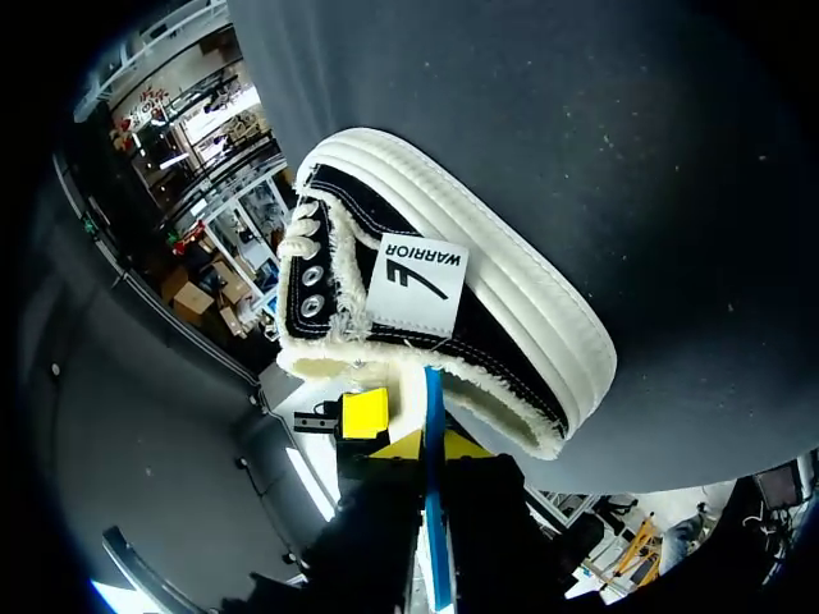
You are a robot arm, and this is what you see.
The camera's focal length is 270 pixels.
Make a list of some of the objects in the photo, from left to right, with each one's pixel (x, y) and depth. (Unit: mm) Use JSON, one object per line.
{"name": "cardboard box", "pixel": [228, 314], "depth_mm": 2258}
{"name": "white metal shelf", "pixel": [233, 205], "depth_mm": 1834}
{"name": "cardboard box", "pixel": [234, 289], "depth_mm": 2225}

